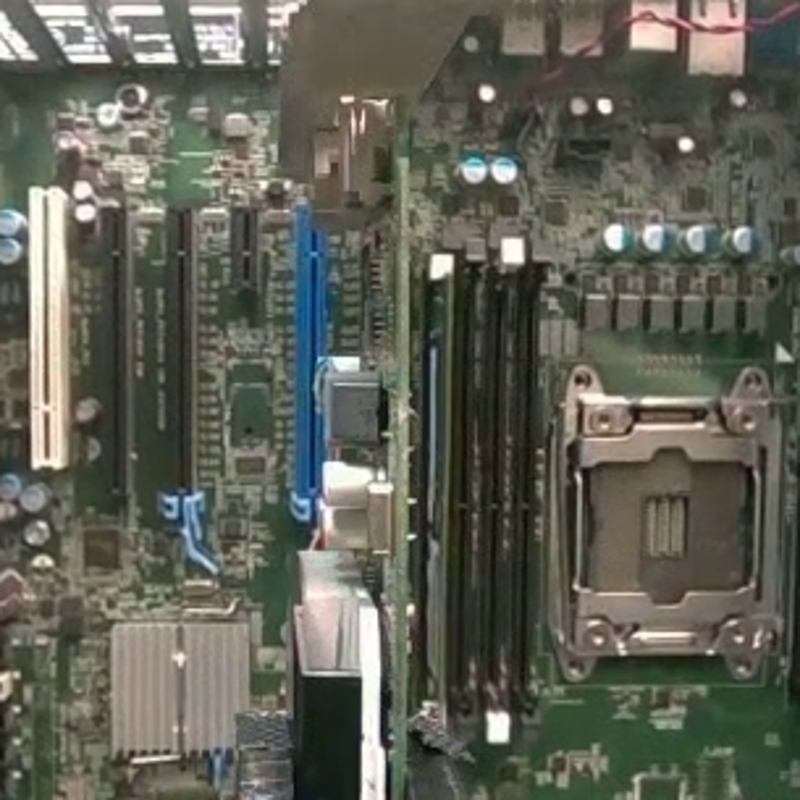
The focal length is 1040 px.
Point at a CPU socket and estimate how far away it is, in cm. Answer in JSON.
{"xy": [667, 499], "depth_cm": 33.5}
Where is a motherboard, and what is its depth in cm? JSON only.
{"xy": [643, 373], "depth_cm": 33.3}
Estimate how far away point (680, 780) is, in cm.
34.1
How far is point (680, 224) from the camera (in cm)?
33.0
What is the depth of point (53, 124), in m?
0.325
